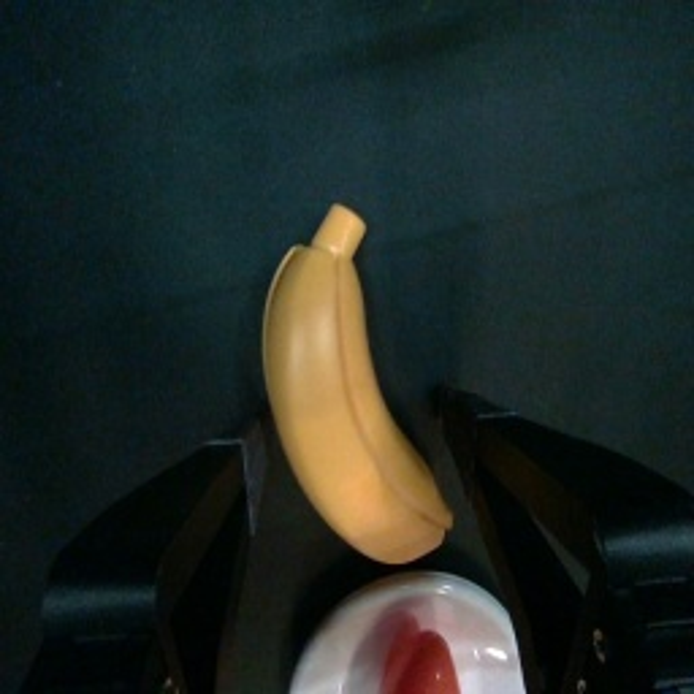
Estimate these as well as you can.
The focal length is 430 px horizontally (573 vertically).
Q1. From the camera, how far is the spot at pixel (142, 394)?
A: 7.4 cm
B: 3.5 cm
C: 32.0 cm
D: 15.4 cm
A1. D: 15.4 cm

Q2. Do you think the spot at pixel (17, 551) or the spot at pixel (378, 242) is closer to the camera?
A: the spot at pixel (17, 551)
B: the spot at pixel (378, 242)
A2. B: the spot at pixel (378, 242)

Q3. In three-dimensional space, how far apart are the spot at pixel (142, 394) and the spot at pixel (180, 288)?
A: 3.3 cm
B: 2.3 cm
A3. A: 3.3 cm

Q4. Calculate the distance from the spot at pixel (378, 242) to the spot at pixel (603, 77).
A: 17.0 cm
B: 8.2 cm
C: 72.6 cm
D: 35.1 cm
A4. B: 8.2 cm

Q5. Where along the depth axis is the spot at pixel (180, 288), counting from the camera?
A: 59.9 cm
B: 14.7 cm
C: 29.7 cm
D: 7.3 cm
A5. B: 14.7 cm

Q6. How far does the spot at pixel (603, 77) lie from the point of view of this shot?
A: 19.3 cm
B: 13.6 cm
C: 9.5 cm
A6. B: 13.6 cm

